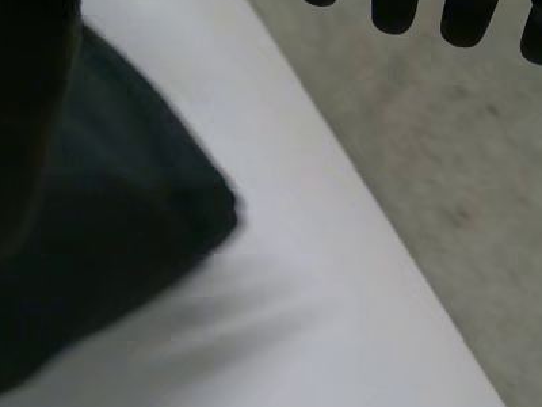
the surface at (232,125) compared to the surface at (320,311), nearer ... The surface at (320,311)
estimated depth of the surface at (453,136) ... 60.0 centimeters
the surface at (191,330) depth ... 28.5 centimeters
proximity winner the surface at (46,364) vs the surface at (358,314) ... The surface at (46,364)
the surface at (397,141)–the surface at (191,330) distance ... 42.5 centimeters
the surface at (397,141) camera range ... 63.5 centimeters
